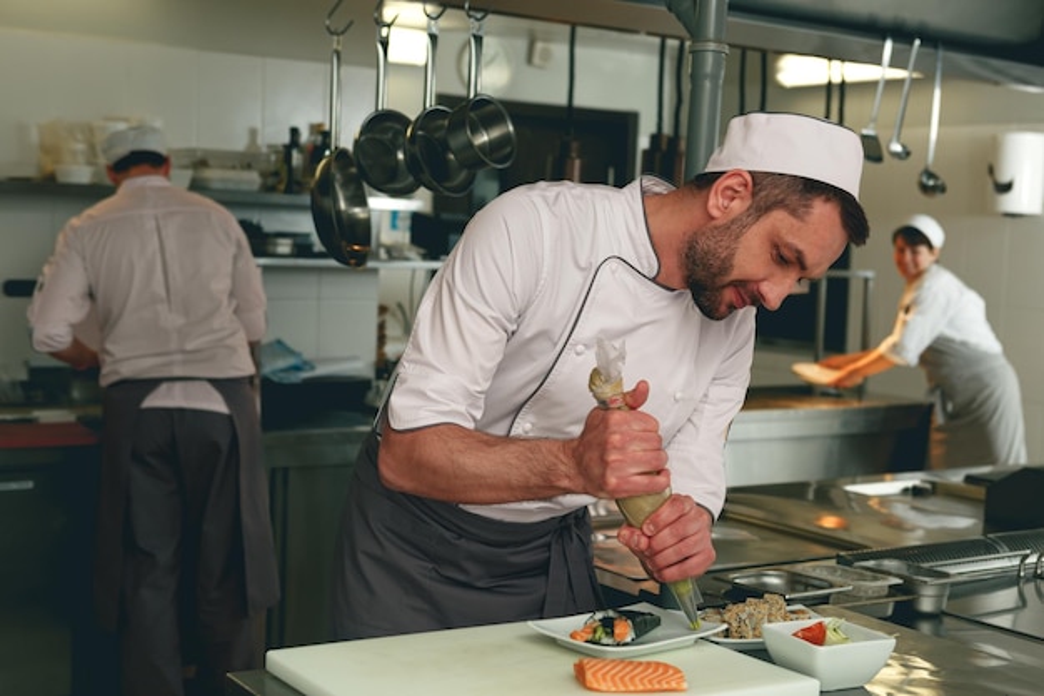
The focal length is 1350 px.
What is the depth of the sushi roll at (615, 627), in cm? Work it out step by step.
Edge pixels: (573, 630), (653, 630)
Real span ~ 9.8 cm
Span in the image = 653 - 573 = 80 px
Depth = focal length * real span / span in the image = 1350 * 9.8 / 80 = 165.4 cm
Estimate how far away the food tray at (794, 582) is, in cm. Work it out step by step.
Edge pixels: (722, 577), (850, 589)
Real span ~ 21.1 cm
Span in the image = sqrt((850 - 722)**2 + (589 - 577)**2) = 129 px
Depth = focal length * real span / span in the image = 1350 * 21.1 / 129 = 220.8 cm
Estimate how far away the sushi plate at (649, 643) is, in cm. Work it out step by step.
Edge pixels: (527, 622), (725, 626)
Real span ~ 24.3 cm
Span in the image = sqrt((725 - 527)**2 + (626 - 622)**2) = 198 px
Depth = focal length * real span / span in the image = 1350 * 24.3 / 198 = 165.7 cm
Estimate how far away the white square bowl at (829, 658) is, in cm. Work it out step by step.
Edge pixels: (763, 642), (896, 642)
Real span ~ 15.8 cm
Span in the image = 896 - 763 = 133 px
Depth = focal length * real span / span in the image = 1350 * 15.8 / 133 = 160.4 cm
